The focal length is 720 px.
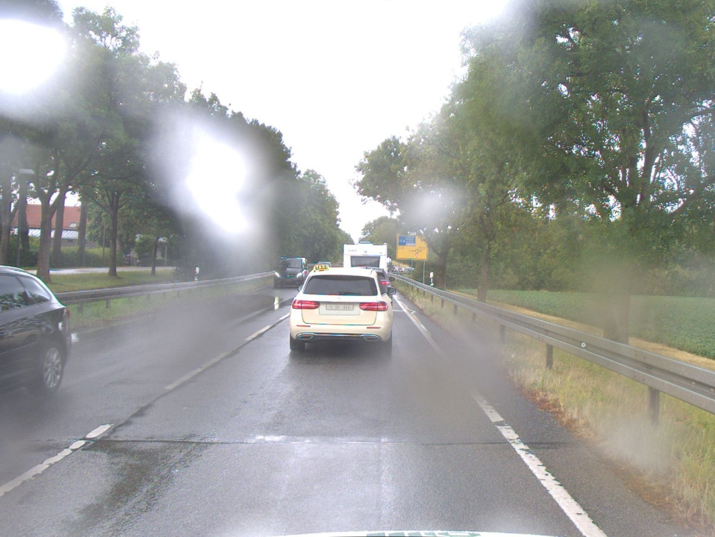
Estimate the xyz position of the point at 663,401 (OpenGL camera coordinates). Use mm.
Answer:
(2894, -1198, -6731)

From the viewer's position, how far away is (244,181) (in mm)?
46478

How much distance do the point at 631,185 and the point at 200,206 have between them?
33.1 meters

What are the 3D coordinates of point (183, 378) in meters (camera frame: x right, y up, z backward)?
(-2.33, -1.41, -9.80)

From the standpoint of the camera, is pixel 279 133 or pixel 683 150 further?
pixel 279 133

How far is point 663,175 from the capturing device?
1416 cm

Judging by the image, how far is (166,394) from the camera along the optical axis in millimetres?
8712

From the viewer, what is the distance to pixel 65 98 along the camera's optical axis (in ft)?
101

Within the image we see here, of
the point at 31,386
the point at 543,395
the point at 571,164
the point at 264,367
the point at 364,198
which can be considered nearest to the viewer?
the point at 31,386

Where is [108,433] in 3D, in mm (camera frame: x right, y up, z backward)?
(-2272, -1433, -6699)

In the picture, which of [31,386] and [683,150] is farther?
[683,150]

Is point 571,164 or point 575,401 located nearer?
point 575,401

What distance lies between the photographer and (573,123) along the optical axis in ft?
48.6

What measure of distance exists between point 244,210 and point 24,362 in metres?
39.7

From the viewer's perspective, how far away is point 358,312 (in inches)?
473

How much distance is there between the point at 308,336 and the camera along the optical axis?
1199cm

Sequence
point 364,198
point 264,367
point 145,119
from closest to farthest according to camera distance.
1. point 264,367
2. point 145,119
3. point 364,198

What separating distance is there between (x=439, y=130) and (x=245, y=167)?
1461 centimetres

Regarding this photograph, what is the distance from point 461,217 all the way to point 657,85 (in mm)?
21655

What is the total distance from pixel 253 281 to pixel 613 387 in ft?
137

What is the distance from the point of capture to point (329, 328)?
11.9m

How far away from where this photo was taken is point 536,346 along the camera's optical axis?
1444 cm

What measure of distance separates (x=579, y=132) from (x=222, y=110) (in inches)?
1468
